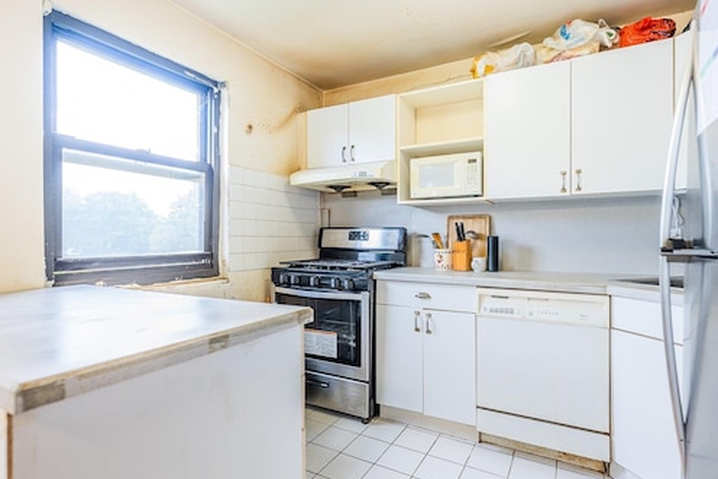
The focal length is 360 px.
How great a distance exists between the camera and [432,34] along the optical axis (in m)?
2.22

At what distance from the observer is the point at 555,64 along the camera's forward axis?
6.38ft

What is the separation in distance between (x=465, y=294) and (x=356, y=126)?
1399 millimetres

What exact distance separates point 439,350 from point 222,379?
155 cm

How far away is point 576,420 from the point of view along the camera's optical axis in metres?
1.68

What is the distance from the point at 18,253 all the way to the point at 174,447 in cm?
130

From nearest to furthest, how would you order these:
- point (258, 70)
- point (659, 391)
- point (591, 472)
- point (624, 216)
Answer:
1. point (659, 391)
2. point (591, 472)
3. point (624, 216)
4. point (258, 70)

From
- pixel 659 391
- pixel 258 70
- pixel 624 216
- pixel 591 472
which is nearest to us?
pixel 659 391

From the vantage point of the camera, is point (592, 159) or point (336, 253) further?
point (336, 253)

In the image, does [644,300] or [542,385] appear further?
[542,385]

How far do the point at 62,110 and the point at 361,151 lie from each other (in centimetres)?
160

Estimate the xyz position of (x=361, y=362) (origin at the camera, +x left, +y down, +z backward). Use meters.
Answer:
(-0.02, 0.76, -2.22)

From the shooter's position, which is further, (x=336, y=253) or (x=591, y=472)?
(x=336, y=253)

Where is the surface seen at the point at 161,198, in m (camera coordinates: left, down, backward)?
(1.09, -0.22, -2.06)

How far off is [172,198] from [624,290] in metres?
2.37

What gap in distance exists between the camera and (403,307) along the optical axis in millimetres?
2163

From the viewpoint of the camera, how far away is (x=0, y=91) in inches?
55.3

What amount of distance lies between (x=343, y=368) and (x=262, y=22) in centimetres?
213

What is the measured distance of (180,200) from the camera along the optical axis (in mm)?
2168

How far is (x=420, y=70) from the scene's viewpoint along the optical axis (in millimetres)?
2692

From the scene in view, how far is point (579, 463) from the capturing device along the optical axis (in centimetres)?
171

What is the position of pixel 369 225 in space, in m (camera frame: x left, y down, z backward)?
(-0.10, -0.11, -2.86)

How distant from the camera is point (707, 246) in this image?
712mm
